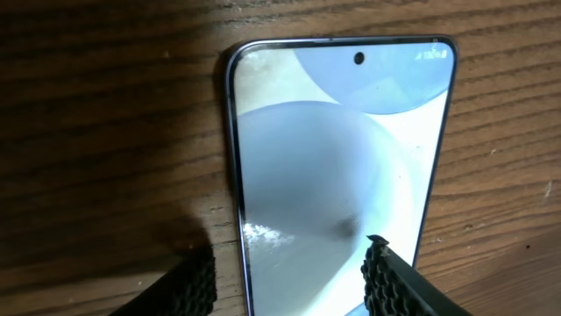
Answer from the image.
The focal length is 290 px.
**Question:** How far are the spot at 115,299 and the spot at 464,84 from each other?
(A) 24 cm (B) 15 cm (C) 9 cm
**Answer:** B

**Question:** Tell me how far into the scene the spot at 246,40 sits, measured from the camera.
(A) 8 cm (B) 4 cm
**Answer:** A

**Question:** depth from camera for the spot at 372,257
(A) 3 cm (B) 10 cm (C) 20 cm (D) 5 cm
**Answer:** B

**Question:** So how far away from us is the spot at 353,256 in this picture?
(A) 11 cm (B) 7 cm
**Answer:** A

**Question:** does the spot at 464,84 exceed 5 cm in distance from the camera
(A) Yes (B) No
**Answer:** A

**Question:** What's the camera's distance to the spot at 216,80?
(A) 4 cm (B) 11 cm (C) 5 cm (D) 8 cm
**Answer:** D

